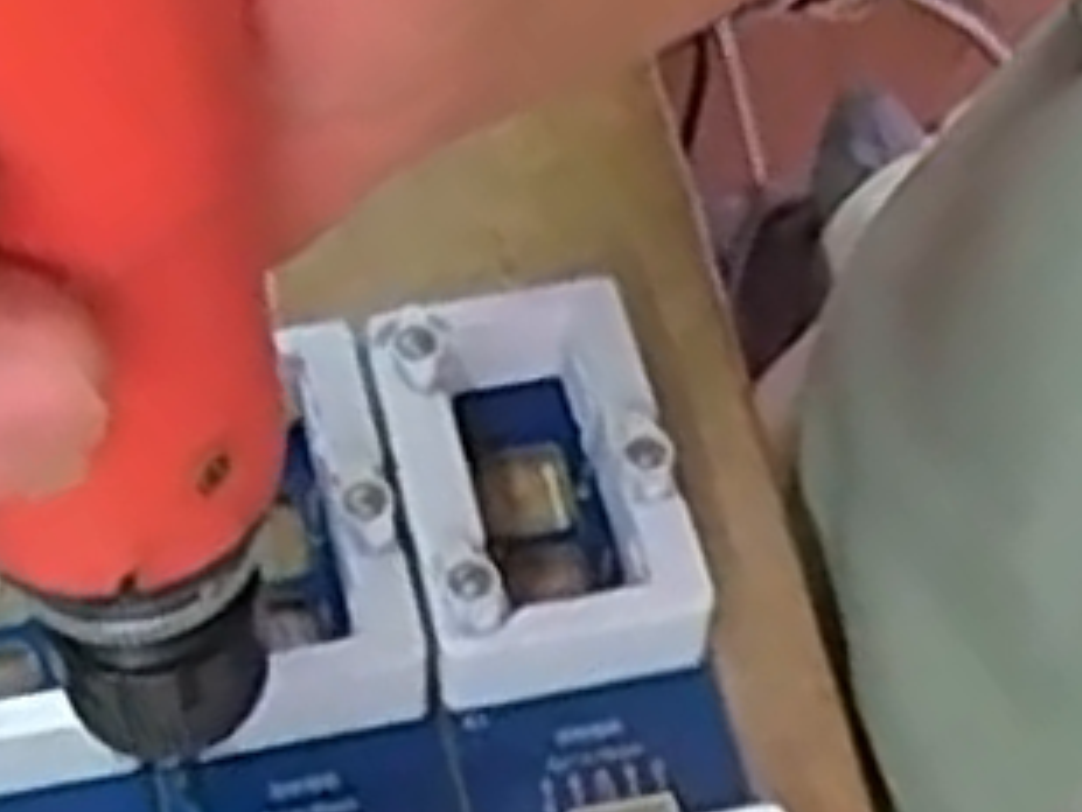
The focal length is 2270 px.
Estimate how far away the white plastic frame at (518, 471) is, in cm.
33.4
